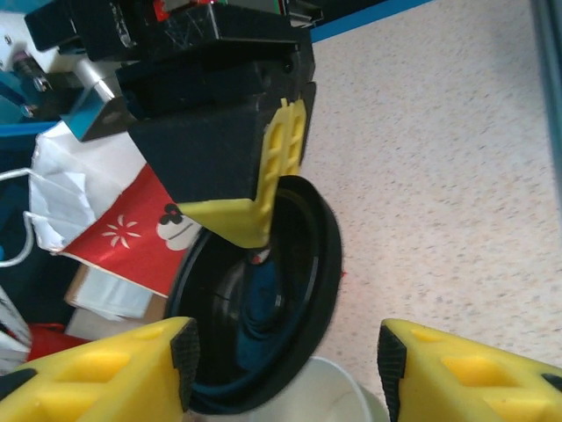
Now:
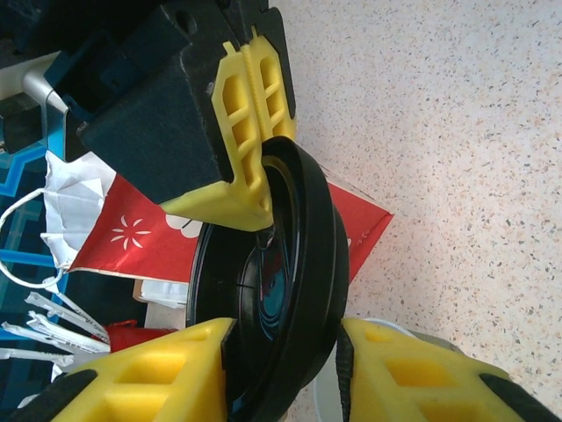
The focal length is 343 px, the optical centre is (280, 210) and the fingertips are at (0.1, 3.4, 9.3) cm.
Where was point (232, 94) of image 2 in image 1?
[274, 135]
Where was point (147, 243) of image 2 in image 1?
[134, 246]
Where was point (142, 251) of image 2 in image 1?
[127, 252]
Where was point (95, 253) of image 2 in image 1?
[84, 243]
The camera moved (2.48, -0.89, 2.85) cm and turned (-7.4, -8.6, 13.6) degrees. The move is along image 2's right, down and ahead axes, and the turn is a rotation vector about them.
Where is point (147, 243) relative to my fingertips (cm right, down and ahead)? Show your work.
Same point in image 1: (134, 246)
Lens distortion: small
Corrected for the turn = (134, 246) rotated by (7.4, 8.6, -13.6) degrees = (199, 227)
Shift in x = 199 − 147 = 52 px
Pixels from centre = 199 − 280 = -81 px
Depth = (focal length × move right − pixels from centre × move ahead) / shift = (343 × 2.48 − (-81) × 2.85) / 52 = (850.64 − (-230.85)) / 52 = 1081.49 / 52 = 20.8 cm
Right of the camera = (x − centre x) × depth / focal length = (147 − 280) × 20.8 / 343 = -8.1 cm
Down from the camera = (y − centre y) × depth / focal length = (243 − 210) × 20.8 / 343 = 2.0 cm
Offset = (right, down, depth) − fingertips = (-8.1, 2.0, 20.8) − (0.1, 3.4, 9.3) = (-8.2, -1.4, 11.5) cm
Would closing now pinch that exact spot? no
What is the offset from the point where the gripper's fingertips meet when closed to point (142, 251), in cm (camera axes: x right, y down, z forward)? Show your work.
Same point in image 1: (127, 252)
Lens distortion: small
Corrected for the turn = (127, 252) rotated by (7.4, 8.6, -13.6) degrees = (194, 234)
Shift in x = 194 − 142 = 52 px
Pixels from centre = 194 − 280 = -86 px
Depth = (focal length × move right − pixels from centre × move ahead) / shift = (343 × 2.48 − (-86) × 2.85) / 52 = (850.64 − (-245.1)) / 52 = 1095.74 / 52 = 21.1 cm
Right of the camera = (x − centre x) × depth / focal length = (142 − 280) × 21.1 / 343 = -8.5 cm
Down from the camera = (y − centre y) × depth / focal length = (251 − 210) × 21.1 / 343 = 2.5 cm
Offset = (right, down, depth) − fingertips = (-8.5, 2.5, 21.1) − (0.1, 3.4, 9.3) = (-8.6, -0.9, 11.8) cm
Would closing now pinch that exact spot? no
